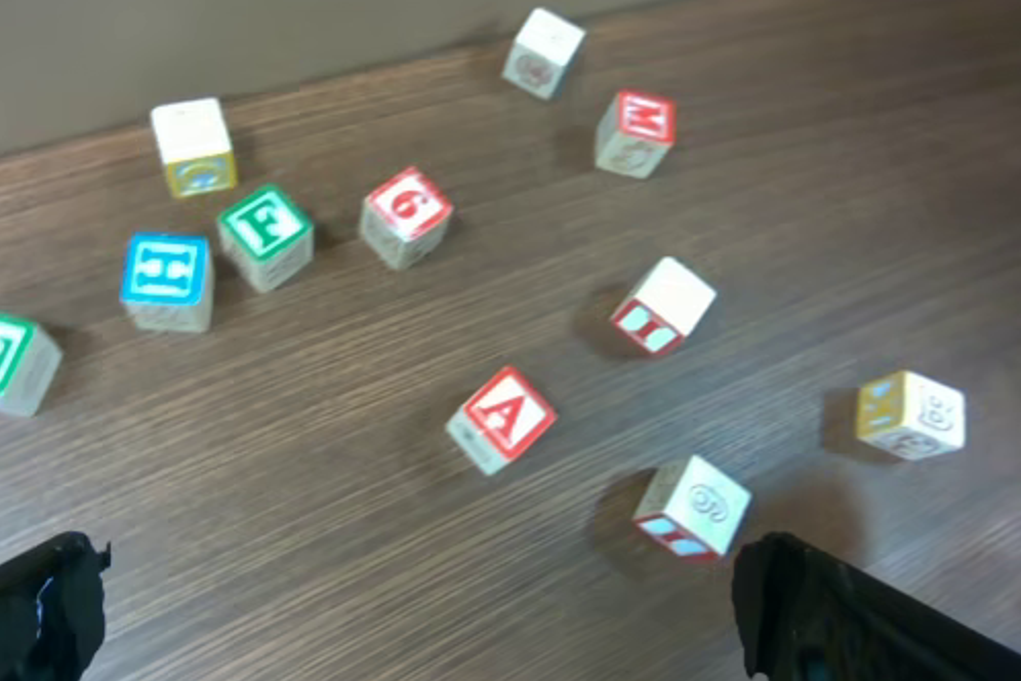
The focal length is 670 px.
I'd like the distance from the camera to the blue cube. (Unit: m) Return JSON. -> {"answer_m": 0.268}
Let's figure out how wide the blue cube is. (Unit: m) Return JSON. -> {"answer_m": 0.034}
